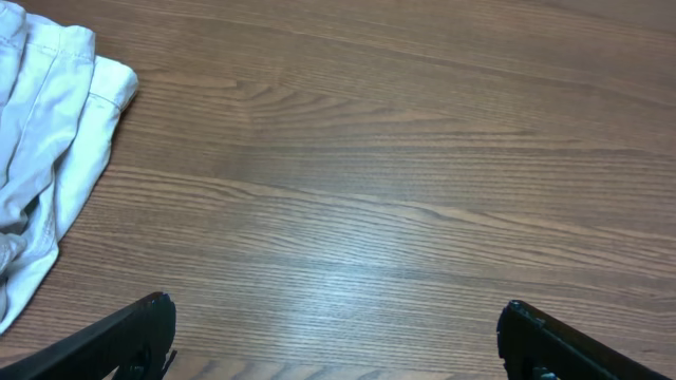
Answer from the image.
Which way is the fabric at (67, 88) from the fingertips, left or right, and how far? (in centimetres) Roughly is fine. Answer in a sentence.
The side offset from the fingertips to the fabric at (67, 88) works out to 23cm to the left.
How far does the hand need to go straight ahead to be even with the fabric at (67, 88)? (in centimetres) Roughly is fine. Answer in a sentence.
Ignoring sideways offset, the fabric at (67, 88) is ahead of the fingertips along the gripper's axis by 23cm.
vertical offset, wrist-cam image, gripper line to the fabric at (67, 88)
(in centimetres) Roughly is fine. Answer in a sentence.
The up/down offset of the fabric at (67, 88) from the tool axis, in the end effector's frame, is 2cm up.
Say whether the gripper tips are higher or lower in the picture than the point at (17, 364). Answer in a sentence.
In the picture, the gripper tips appear higher than the point at (17, 364).
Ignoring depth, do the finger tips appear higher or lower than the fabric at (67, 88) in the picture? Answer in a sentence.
In the picture, the finger tips appear lower than the fabric at (67, 88).
